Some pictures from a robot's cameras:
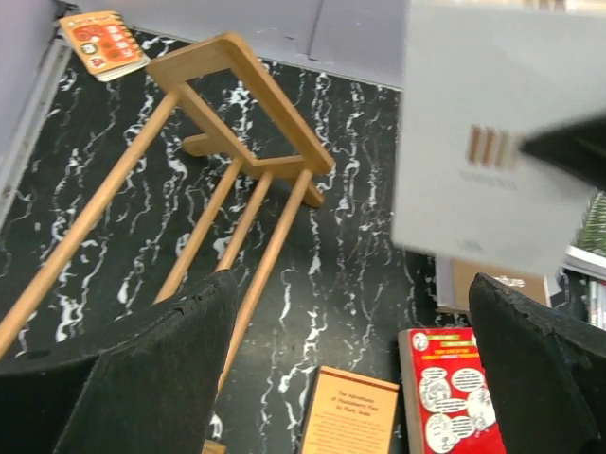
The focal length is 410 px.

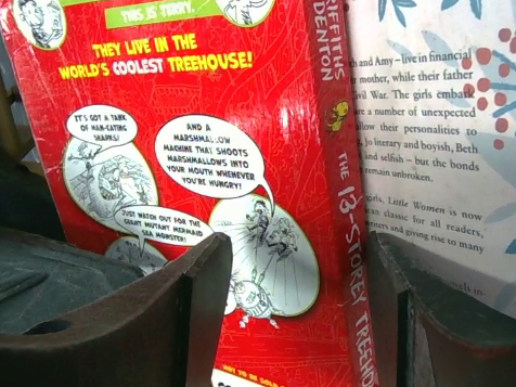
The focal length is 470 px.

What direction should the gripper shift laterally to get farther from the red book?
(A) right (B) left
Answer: A
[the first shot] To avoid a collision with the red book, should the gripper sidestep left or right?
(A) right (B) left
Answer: B
